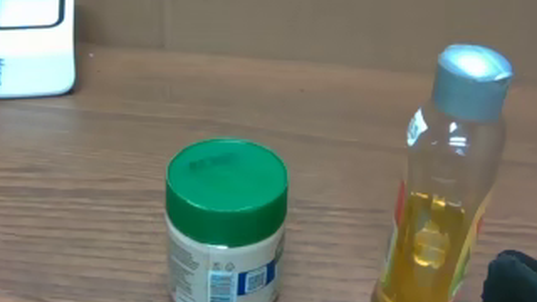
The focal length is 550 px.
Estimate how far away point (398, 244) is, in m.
0.274
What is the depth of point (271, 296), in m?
0.300
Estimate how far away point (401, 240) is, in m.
0.271
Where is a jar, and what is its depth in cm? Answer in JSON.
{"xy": [227, 178], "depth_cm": 28.4}
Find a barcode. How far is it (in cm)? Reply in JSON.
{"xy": [220, 279], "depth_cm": 28.0}
